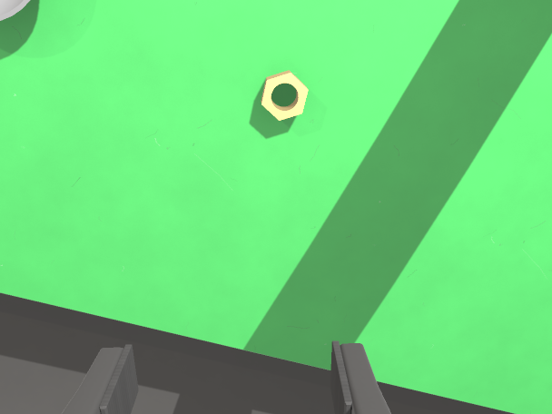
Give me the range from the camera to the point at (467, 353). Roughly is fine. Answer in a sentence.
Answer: From the viewpoint of this photo, the point at (467, 353) is 19in away.
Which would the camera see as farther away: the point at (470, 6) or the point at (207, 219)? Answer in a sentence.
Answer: Of the point at (470, 6) and the point at (207, 219), the one with the larger depth is the point at (207, 219).
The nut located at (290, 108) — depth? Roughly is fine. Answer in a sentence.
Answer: The z-distance from the camera to the nut located at (290, 108) is 15in.
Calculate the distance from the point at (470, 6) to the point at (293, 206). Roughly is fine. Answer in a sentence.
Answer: The vector from the point at (470, 6) to the point at (293, 206) has a length of 8in.
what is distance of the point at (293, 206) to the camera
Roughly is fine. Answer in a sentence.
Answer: In this image, the depth of the point at (293, 206) is roughly 16in.
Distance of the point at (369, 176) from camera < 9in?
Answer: nope
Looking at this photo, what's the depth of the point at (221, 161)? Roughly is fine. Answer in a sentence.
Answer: Looking through the camera, the point at (221, 161) is about 16in away.
